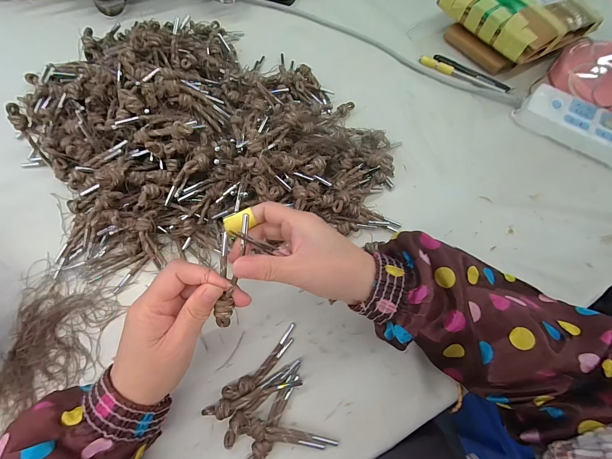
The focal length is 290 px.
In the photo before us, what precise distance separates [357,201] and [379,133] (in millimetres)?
111

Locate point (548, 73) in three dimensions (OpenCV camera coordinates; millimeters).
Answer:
(427, -276, 506)

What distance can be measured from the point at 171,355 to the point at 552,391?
0.289m

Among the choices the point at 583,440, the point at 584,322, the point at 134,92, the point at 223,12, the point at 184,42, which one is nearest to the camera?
the point at 583,440

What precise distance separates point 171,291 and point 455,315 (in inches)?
8.46

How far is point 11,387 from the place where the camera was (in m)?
0.270

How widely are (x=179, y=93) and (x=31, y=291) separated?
0.273 metres

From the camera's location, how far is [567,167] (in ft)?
1.351

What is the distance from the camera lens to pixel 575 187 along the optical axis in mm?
394

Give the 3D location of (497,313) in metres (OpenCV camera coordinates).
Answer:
(0.158, 0.069, 0.235)

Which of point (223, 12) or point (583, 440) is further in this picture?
point (223, 12)

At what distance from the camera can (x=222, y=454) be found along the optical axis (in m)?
0.259

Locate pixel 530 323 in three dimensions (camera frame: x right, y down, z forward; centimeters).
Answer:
(18.2, 7.6, 23.2)

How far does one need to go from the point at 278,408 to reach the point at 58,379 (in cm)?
21.6

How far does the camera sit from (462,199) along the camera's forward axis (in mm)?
388

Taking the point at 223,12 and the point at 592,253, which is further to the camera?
the point at 223,12

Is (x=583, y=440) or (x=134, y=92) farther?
(x=134, y=92)

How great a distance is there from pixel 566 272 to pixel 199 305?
40.9 cm

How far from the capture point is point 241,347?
297 mm

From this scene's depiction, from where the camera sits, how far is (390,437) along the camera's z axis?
0.262m

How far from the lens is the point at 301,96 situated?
0.424 m

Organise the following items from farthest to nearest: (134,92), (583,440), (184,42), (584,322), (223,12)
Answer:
(223,12) > (184,42) > (134,92) > (584,322) > (583,440)

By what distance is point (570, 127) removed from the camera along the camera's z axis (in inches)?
15.77
